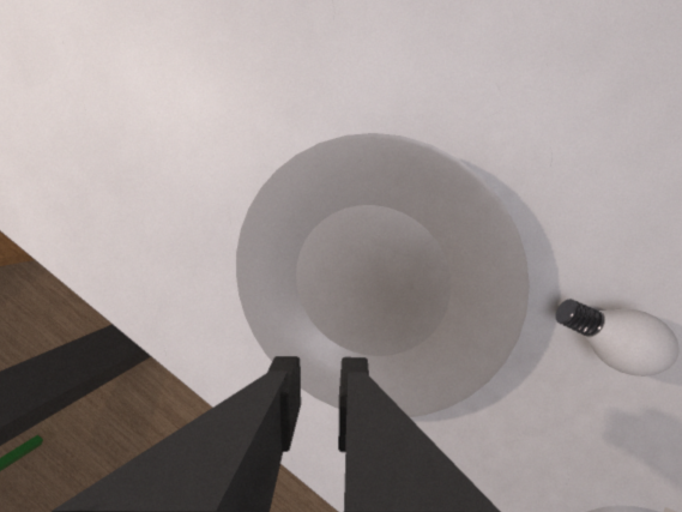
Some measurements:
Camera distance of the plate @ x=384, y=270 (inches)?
roughly 8.1 in

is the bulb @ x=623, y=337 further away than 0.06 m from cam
yep

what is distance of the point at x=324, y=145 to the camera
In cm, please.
roughly 18.5 cm

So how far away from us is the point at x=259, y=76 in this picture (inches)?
roughly 8.2 in

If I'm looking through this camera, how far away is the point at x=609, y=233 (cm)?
roughly 16.2 cm

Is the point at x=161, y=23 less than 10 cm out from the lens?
nope

